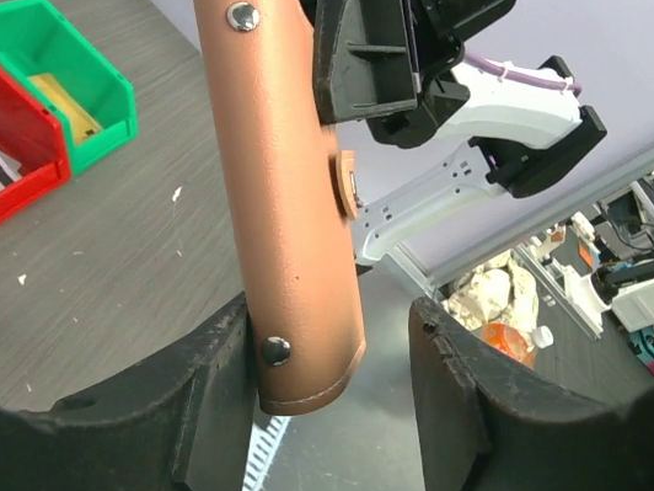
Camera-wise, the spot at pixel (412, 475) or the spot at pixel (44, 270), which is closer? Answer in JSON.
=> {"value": "spot at pixel (44, 270)"}
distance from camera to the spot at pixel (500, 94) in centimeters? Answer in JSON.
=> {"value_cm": 41}
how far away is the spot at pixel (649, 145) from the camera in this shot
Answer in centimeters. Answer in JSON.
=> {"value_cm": 79}
